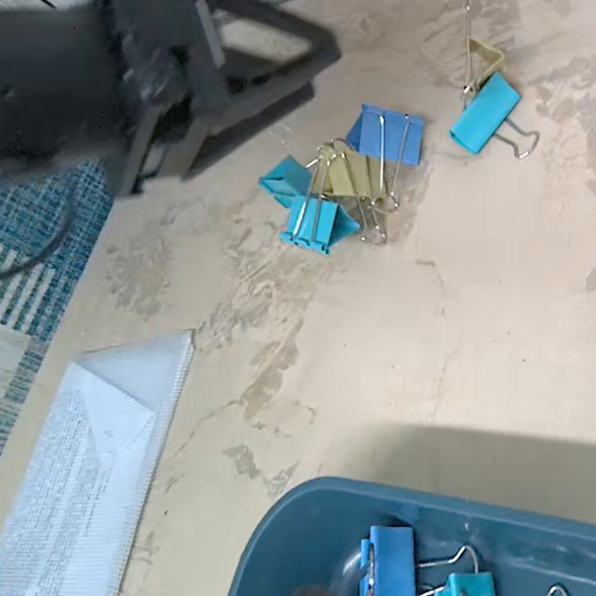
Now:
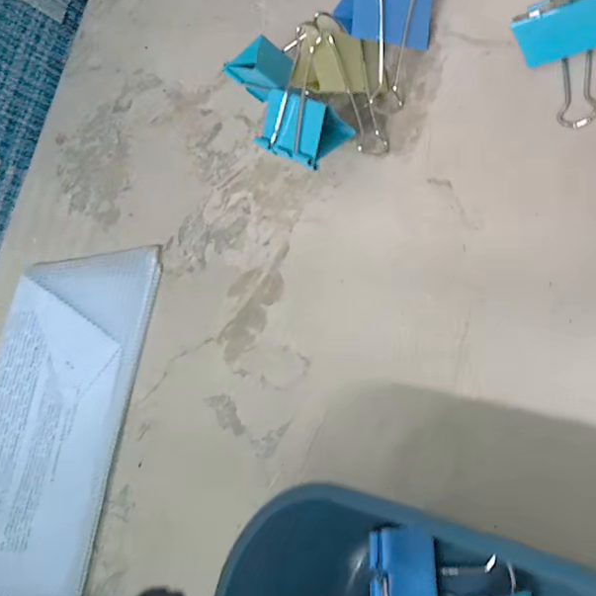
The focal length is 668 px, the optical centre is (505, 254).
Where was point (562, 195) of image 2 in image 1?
[518, 266]
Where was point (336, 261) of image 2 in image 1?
[341, 330]
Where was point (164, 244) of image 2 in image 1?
[197, 328]
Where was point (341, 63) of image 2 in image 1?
[350, 174]
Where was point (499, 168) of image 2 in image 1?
[471, 250]
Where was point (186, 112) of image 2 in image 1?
[222, 222]
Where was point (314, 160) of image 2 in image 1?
[327, 246]
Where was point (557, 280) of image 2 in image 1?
[514, 330]
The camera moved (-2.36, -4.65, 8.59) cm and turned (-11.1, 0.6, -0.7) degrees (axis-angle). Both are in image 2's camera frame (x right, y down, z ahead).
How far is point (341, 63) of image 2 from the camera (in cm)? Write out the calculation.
In image 1: (350, 174)
Lens distortion: small, but non-square pixels can throw off triangulation
Depth by eye ~ 37.0 cm
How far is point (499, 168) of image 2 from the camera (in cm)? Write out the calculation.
In image 1: (471, 250)
Lens distortion: small, but non-square pixels can throw off triangulation
Depth by eye ~ 34.8 cm
